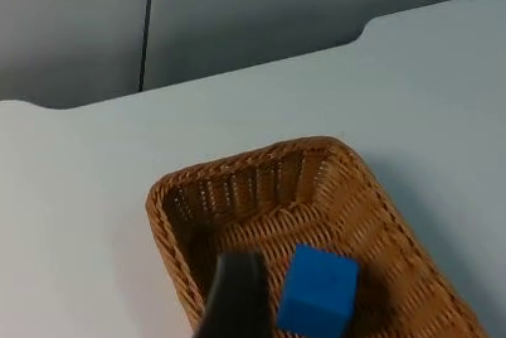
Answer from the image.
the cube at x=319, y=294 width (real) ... 5.2 cm
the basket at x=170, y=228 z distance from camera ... 59.5 cm
